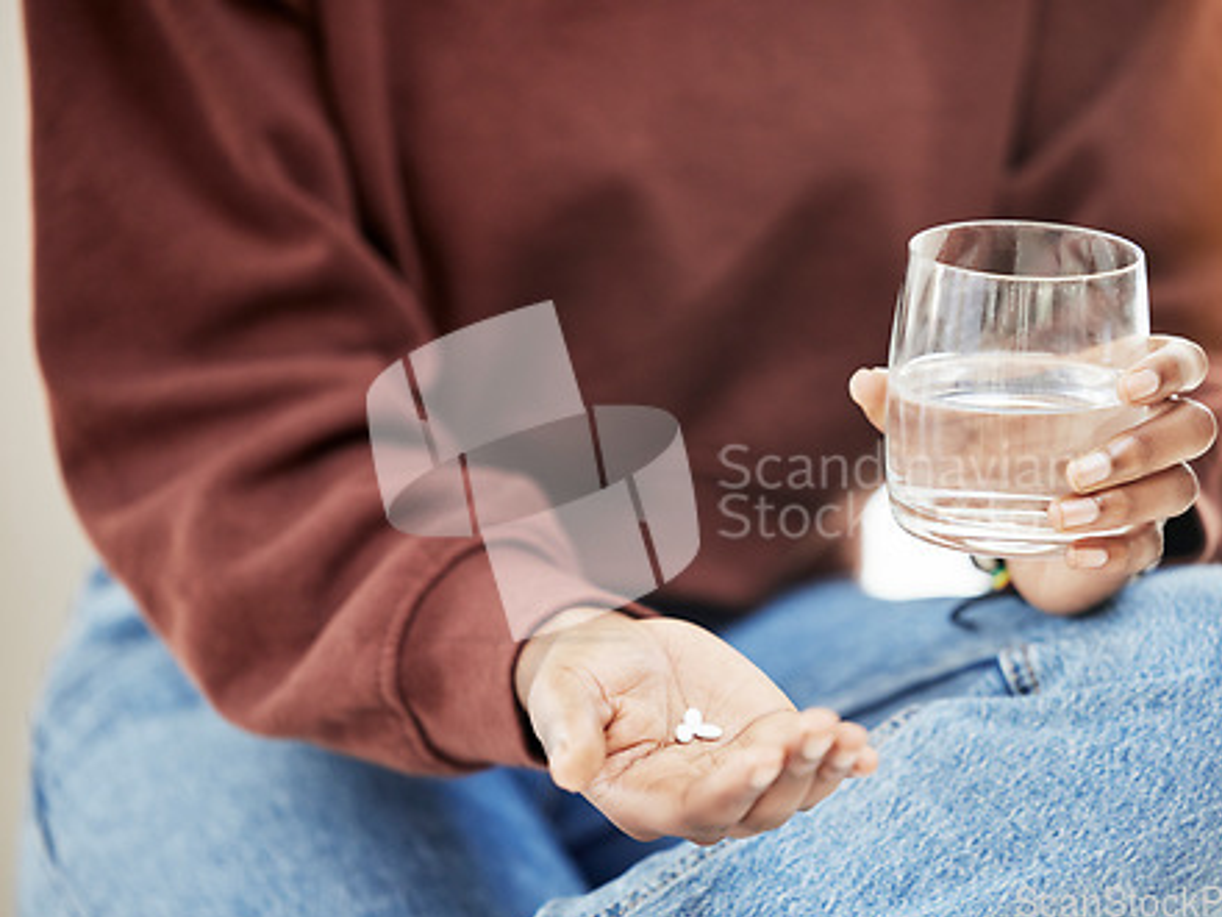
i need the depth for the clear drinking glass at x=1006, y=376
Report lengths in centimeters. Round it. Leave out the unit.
63
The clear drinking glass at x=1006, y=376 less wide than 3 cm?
no
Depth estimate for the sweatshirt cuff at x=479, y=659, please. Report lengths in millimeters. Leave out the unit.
725
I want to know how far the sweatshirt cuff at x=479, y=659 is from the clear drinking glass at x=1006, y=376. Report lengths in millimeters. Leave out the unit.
208
